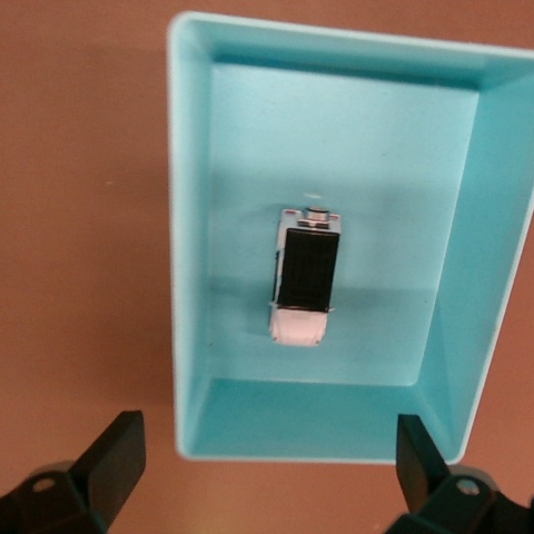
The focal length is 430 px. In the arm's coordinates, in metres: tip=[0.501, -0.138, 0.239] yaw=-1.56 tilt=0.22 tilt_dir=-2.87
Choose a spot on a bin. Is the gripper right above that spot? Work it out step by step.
Bin: pixel (490, 223)
Spot straight below the gripper: (272, 249)
Gap right in the image ≈ 0.168 m
Gap up in the image ≈ 0.034 m
Image right, in the arm's axes = (cos(yaw), sin(yaw)) = (cos(-1.56), sin(-1.56)) = (0.011, -1.000)
Image up, in the arm's axes = (-sin(yaw), cos(yaw)) = (1.000, 0.011)
Move = gap right × image right + gap up × image up = 0.168 × (0.011, -1.000) + 0.034 × (1.000, 0.011) = (0.036, -0.168) m
Goal = tip + move = (0.501, -0.138) + (0.036, -0.168) = (0.537, -0.306) m
Distance to move = √(0.036² + (-0.168)²) = 0.172 m
Lined up (within 0.02 m)? 0.172 ≥ 0.02, so no
